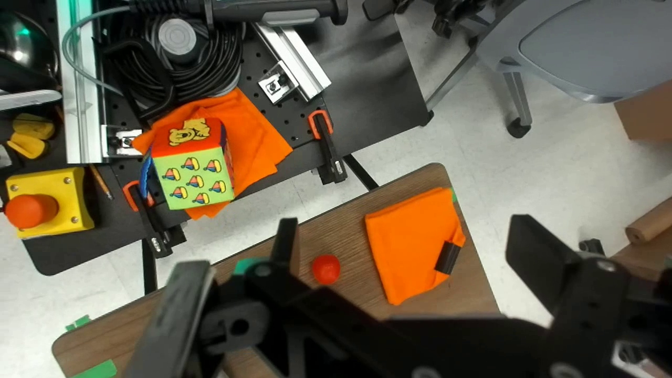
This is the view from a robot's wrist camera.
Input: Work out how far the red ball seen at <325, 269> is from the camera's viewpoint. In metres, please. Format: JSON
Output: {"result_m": 0.57}
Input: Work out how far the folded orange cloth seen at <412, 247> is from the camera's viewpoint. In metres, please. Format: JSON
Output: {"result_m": 0.61}
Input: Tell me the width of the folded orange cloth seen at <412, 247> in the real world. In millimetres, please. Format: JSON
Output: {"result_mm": 157}
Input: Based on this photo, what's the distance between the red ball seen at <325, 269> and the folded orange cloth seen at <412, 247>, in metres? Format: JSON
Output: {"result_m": 0.14}
